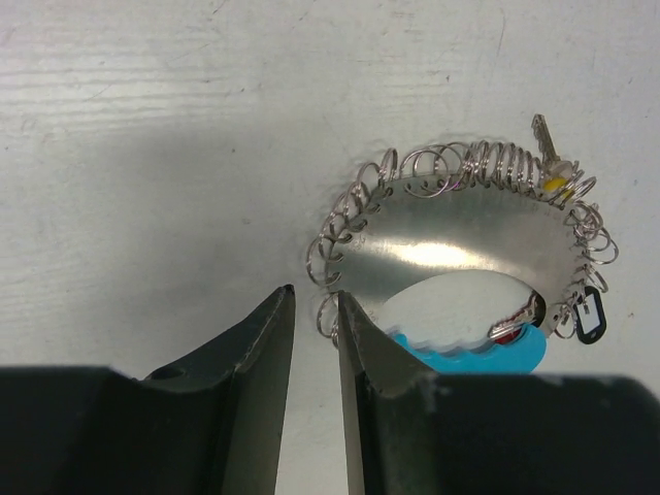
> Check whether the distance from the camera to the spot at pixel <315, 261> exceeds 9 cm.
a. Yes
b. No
a.
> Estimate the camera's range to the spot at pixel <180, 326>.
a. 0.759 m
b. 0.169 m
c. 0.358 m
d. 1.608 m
b.
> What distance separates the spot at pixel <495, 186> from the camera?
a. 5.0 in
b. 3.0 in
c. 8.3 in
c.
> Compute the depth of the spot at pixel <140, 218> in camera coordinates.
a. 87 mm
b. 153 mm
b.
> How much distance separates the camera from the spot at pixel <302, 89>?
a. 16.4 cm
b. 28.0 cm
a.
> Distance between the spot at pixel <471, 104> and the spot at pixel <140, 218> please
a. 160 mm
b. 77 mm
a.
